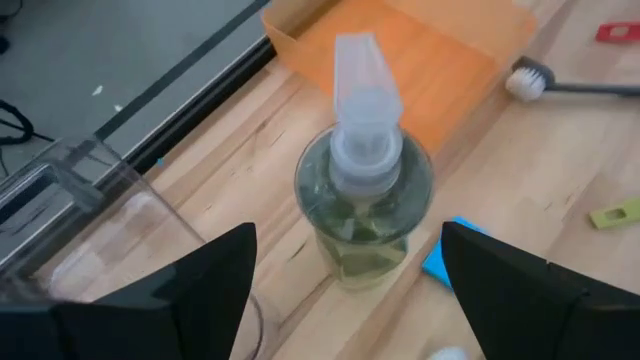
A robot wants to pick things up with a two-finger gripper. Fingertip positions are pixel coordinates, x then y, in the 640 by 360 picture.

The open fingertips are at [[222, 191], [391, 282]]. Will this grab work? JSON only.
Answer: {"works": false, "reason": "misses"}

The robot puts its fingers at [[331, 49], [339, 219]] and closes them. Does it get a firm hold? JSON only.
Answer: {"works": true}

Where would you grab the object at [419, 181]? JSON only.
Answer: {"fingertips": [[296, 115], [441, 139]]}

